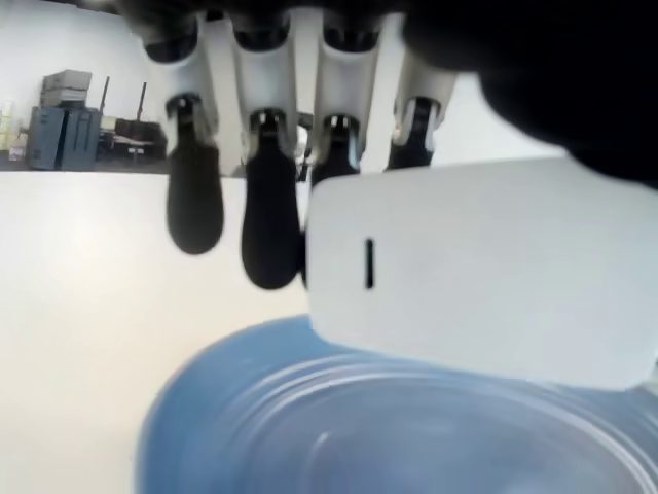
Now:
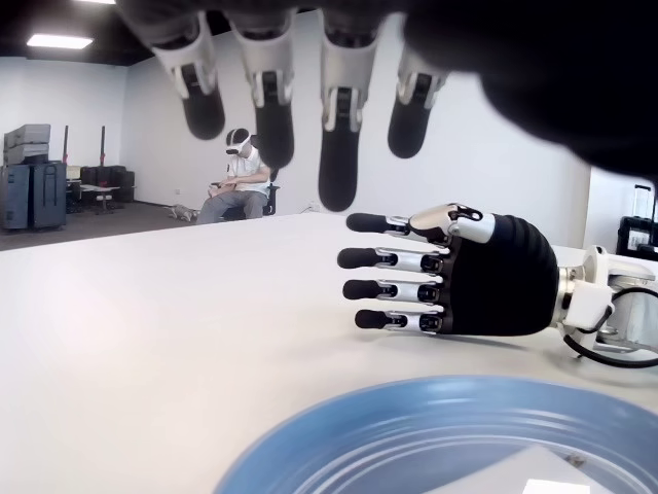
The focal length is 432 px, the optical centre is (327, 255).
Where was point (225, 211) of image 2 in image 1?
hidden
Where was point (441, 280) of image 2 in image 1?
moved
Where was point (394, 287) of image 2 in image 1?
moved
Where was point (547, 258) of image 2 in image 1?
moved
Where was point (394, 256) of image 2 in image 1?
moved
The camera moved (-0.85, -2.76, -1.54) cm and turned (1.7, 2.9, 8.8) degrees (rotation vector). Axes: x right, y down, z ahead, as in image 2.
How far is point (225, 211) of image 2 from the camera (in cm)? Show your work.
In image 1: hidden, so can't triangulate
Estimated depth ≈ 275.0 cm
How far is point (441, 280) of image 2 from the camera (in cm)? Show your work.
In image 1: it moved, so can't triangulate
Estimated depth ≈ 24.9 cm
